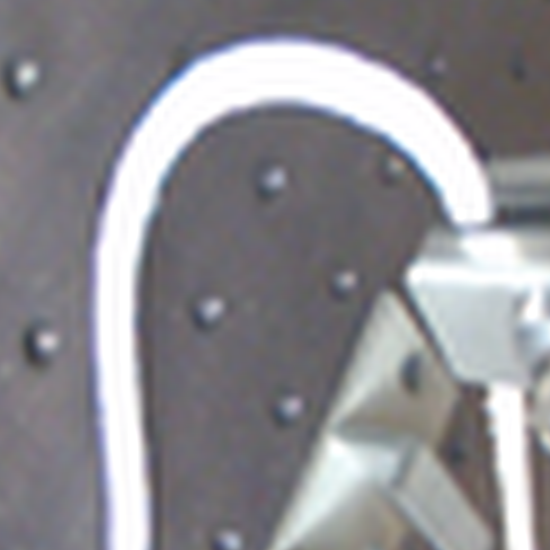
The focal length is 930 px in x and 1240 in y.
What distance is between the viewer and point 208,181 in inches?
6.96

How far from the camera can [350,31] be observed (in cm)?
20.0

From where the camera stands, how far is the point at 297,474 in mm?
190

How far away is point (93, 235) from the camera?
162mm

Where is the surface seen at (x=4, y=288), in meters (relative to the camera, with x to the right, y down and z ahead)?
(-0.045, 0.002, 0.151)

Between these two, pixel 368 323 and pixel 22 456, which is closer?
pixel 22 456

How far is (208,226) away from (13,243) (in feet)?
0.131

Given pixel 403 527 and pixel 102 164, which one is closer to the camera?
pixel 102 164

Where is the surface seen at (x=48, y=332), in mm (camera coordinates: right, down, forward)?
(-39, 7, 156)

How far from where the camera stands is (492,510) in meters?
0.229

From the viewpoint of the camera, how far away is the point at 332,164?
19.6 cm

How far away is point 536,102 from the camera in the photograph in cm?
24.2

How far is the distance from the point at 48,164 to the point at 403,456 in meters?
0.078

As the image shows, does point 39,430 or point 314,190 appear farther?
point 314,190

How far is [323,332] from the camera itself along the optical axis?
0.194m

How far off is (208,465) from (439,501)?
0.045 m

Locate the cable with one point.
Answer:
(252, 102)
